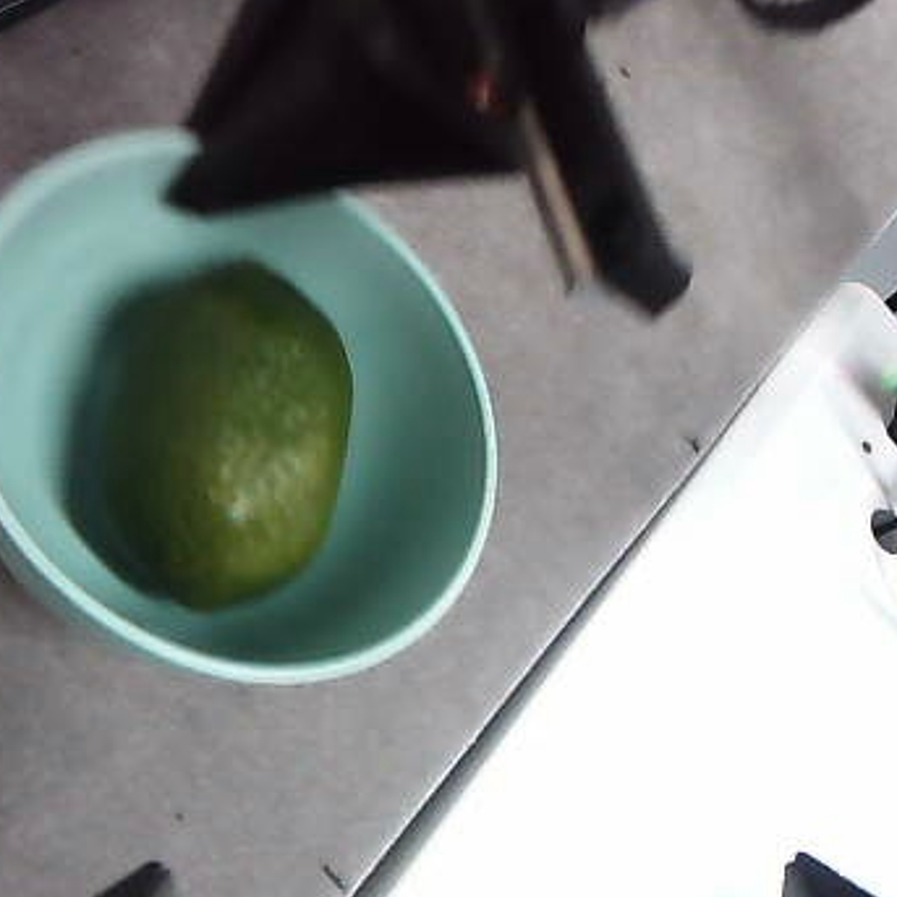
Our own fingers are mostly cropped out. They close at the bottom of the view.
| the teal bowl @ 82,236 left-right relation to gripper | left |
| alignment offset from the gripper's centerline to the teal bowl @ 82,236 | left by 9cm, then up by 5cm |
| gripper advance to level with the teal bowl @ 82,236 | 18cm |
